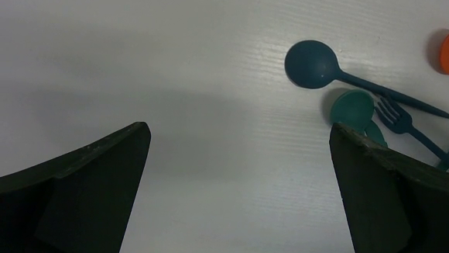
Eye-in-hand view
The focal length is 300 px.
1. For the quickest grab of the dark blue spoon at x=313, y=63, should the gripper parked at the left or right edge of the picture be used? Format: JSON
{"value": "right"}
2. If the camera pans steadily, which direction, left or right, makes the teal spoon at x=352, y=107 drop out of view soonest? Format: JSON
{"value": "left"}
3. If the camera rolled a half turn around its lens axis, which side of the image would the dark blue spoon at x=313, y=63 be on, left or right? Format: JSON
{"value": "left"}
